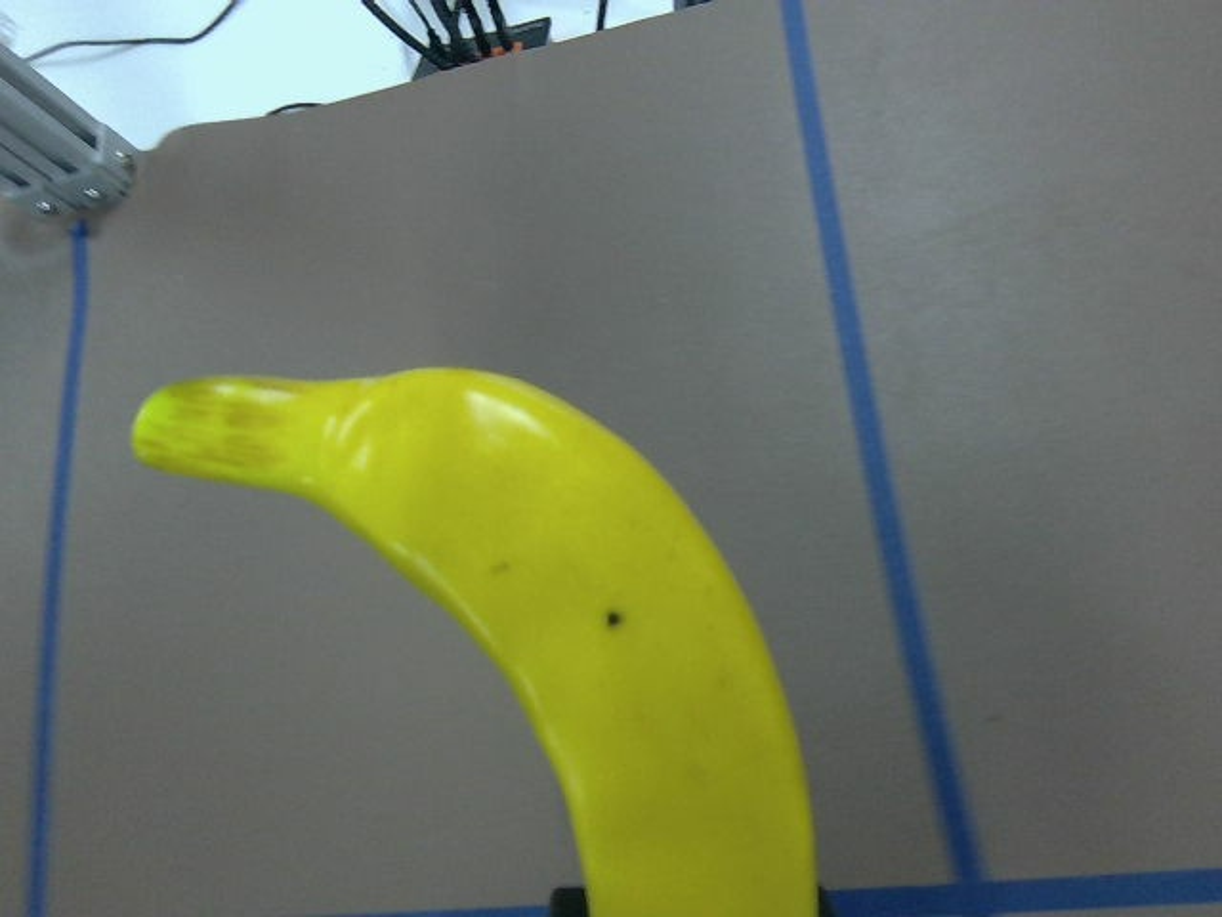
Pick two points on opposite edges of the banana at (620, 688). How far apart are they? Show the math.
Real span: about 10.8 cm
Edge pixels: (316, 383), (815, 884)
Span in pixels = sqrt((815 - 316)^2 + (884 - 383)^2) = 707 px
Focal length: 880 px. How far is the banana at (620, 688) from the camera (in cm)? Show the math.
Depth = focal length * real span / span in pixels = 880 * 10.8 / 707 = 13.4 cm
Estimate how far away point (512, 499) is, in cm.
12.7
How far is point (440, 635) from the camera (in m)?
0.372
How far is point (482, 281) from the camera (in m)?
0.417
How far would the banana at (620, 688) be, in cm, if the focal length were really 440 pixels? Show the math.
Depth = focal length * real span / span in pixels = 440 * 10.8 / 707 = 6.7 cm
